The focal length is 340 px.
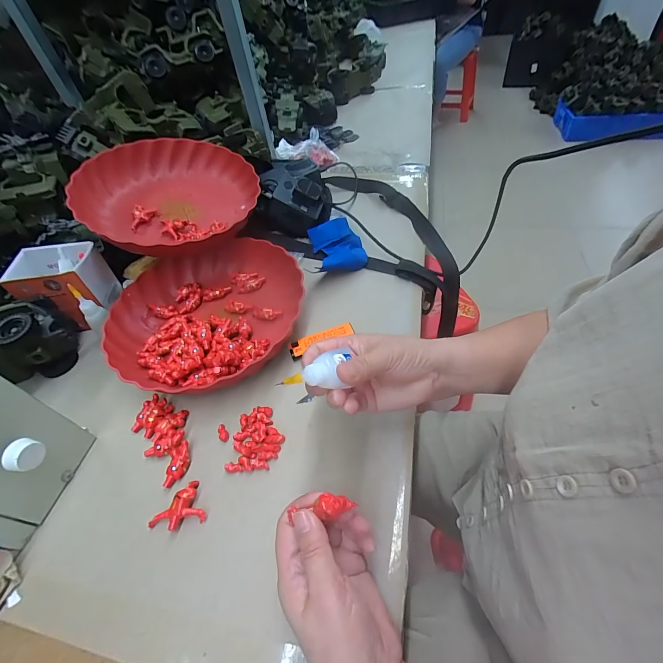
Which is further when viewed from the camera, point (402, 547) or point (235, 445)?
point (235, 445)

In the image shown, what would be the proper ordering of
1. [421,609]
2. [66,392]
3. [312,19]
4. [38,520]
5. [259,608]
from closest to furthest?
[259,608]
[38,520]
[421,609]
[66,392]
[312,19]

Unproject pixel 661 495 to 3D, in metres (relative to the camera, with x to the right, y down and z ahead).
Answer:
(0.155, 0.077, 0.157)

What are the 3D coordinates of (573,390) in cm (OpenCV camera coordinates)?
(16.0, 3.9, 22.2)

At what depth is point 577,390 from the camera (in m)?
0.220

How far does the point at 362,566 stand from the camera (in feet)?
0.842

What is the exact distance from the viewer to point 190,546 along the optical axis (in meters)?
0.287

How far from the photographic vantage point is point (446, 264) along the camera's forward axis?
497 millimetres

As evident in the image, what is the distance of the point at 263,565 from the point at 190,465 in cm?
11.7

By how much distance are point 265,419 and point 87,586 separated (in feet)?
0.627

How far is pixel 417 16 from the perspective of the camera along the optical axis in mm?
1879

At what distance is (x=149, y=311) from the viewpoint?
18.48 inches

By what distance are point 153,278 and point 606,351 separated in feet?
1.667

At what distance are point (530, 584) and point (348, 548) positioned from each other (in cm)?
12.3

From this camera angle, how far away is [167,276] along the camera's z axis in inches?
18.83

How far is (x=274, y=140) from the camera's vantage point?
828 millimetres

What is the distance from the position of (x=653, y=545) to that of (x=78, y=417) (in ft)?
1.612

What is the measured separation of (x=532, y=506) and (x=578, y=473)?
4.0cm

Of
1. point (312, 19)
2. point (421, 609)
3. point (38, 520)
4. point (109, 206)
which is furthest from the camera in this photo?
point (312, 19)

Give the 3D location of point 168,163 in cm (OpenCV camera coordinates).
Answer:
(-26.7, -27.6, 55.1)

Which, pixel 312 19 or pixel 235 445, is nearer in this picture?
pixel 235 445

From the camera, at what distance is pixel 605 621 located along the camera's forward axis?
158mm

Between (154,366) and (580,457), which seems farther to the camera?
(154,366)
